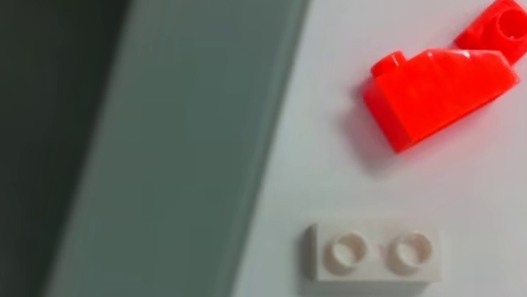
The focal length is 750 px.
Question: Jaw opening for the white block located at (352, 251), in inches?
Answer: Around 0.6 inches

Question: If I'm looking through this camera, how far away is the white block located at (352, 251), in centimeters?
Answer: Around 19.2 centimeters

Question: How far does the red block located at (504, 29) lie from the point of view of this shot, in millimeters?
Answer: Around 201 millimeters

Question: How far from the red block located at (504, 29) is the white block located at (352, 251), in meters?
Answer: Around 0.072 meters

